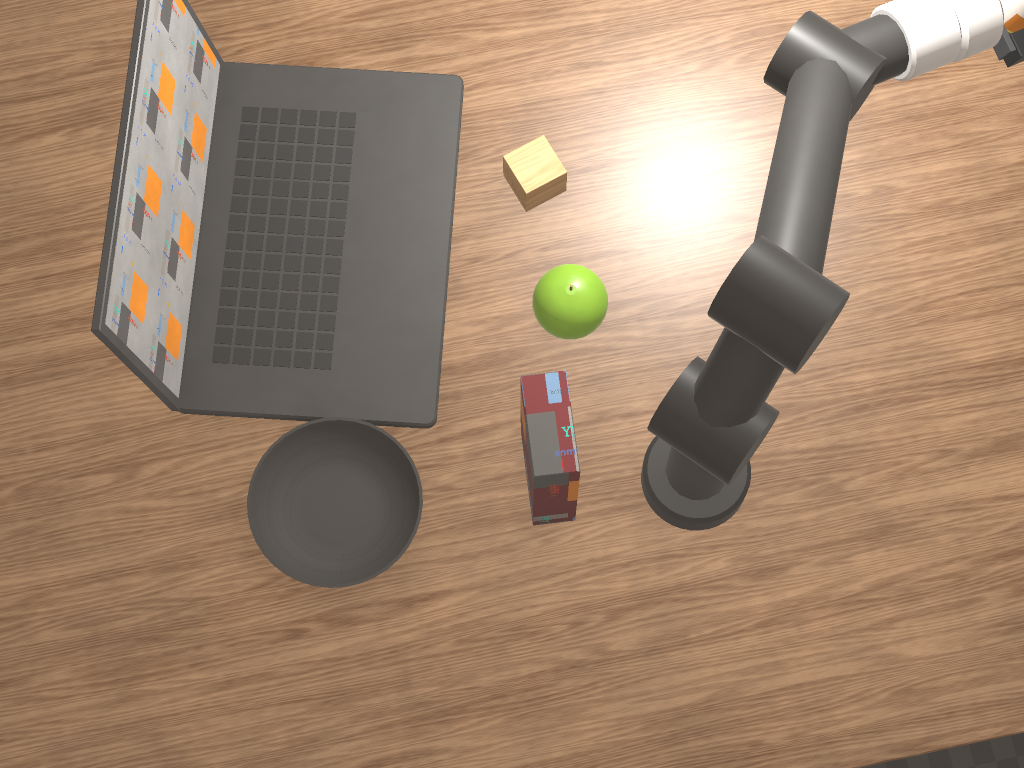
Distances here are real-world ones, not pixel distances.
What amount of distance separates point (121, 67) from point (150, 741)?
663 millimetres

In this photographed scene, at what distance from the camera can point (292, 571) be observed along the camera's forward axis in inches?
67.09

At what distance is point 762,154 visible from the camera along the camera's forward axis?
6.083 feet

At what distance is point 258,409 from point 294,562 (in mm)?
150

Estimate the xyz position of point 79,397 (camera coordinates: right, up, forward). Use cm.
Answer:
(-40.3, -1.3, 178.3)

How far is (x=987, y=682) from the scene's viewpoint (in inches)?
66.81

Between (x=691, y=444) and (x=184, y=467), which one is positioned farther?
(x=184, y=467)

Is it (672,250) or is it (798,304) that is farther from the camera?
(672,250)

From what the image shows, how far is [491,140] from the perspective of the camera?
186.1cm

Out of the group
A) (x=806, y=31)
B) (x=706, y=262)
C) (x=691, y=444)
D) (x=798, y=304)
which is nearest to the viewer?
(x=798, y=304)

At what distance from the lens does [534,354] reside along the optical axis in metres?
1.79

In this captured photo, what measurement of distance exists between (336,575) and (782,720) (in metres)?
0.42

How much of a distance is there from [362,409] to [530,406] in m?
0.23

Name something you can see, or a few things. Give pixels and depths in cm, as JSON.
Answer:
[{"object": "bowl", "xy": [334, 502], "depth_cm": 174.7}, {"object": "cube", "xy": [534, 173], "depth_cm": 180.1}]

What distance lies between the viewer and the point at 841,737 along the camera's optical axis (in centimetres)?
168.3

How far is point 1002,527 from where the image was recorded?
5.708 ft

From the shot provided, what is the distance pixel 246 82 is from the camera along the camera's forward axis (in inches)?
73.54

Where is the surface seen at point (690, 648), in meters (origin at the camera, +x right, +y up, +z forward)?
(0.160, -0.236, 1.708)
